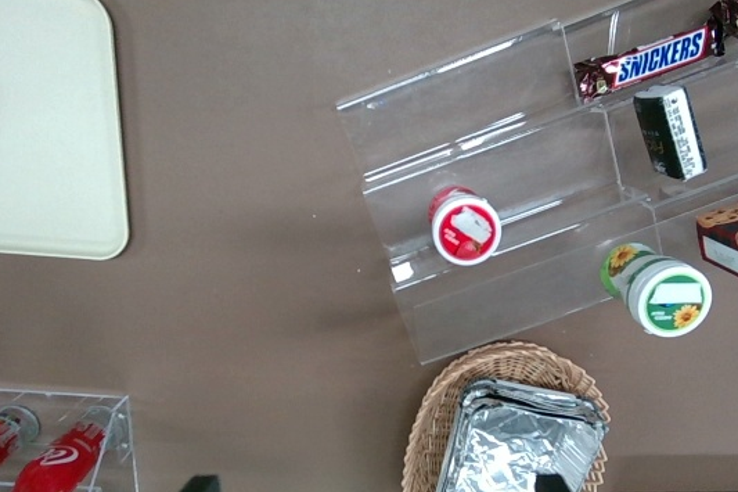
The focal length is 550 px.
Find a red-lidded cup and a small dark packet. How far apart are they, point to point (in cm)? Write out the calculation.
Red-lidded cup: at (463, 225), depth ≈ 41.8 cm
Small dark packet: at (669, 132), depth ≈ 42.3 cm
Gap across the image ≈ 17.4 cm
Depth gap = 42.3 - 41.8 = 0.5 cm
Total distance = √(gap across the image² + depth gap²) = √(17.4² + 0.5²) = 17.4 cm
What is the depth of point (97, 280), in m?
0.593
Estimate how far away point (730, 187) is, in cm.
56.3
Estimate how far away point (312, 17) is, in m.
0.521
